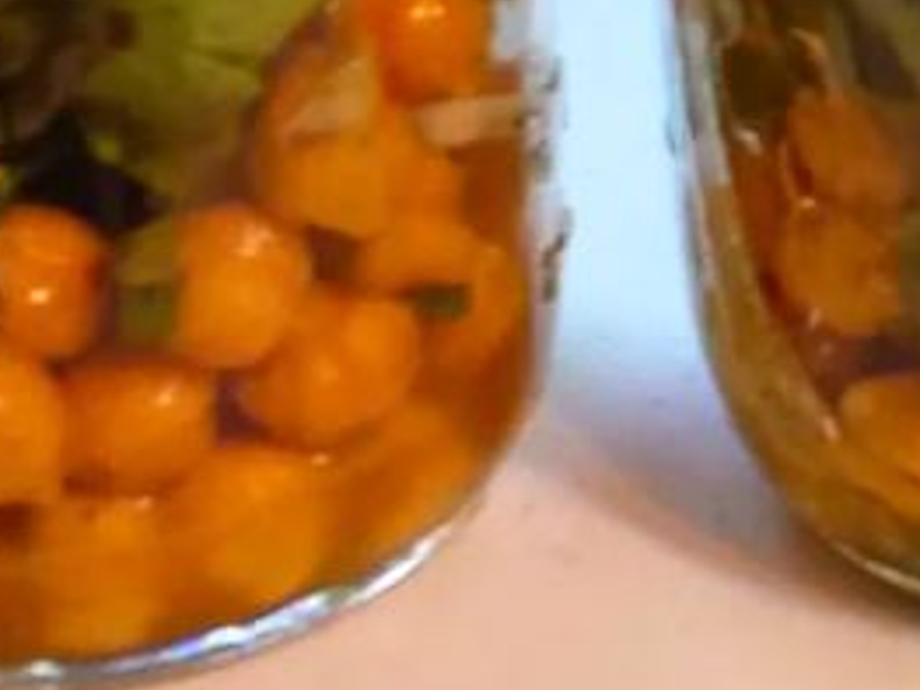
Input: Not the pixel distance, the real one: how far is point (851,341) from the orange chickpea @ (341,148)? Answer in a sentence.
Output: Taking depth into account, point (851,341) and the orange chickpea @ (341,148) are 43 millimetres apart.
Input: How far back from the lens is the orange chickpea @ (341,148)? Answer in a sentence.
Output: The depth of the orange chickpea @ (341,148) is 378 millimetres.
Input: depth of point (851,341)
Answer in a sentence.
Output: Measured from the camera, point (851,341) is 390 millimetres away.
Input: Checking: how far is point (473,432) from my camera right now? Answer in a sentence.
Output: From the viewpoint of this photo, point (473,432) is 403 millimetres away.
